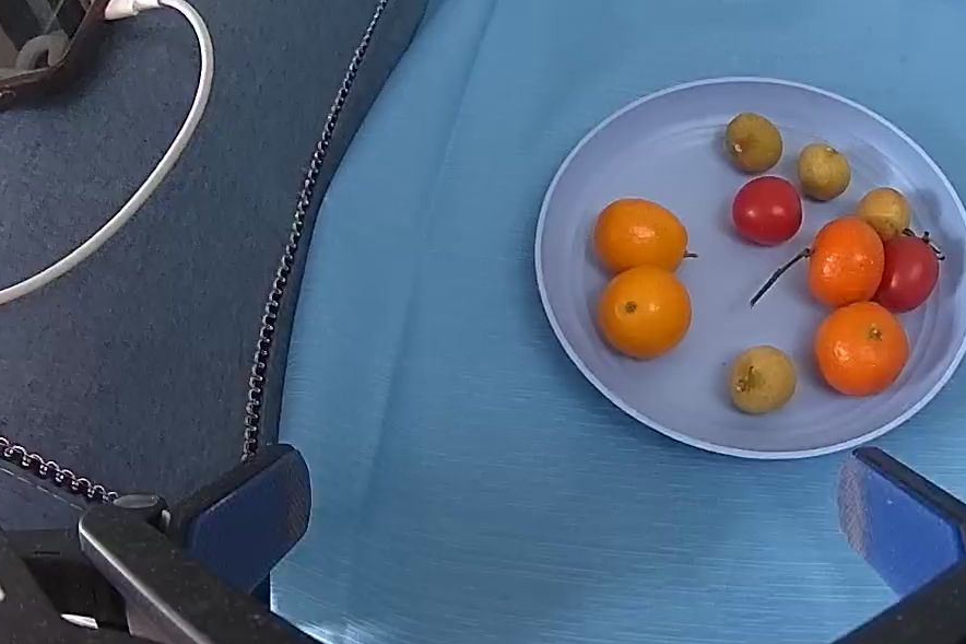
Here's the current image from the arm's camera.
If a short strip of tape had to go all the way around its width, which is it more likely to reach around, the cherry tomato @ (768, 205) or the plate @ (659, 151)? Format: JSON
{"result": "the cherry tomato"}
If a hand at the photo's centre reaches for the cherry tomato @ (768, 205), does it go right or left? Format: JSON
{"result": "right"}
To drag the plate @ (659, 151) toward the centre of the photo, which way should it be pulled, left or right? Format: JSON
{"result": "left"}
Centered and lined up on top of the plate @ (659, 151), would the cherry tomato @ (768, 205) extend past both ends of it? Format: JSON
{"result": "no"}
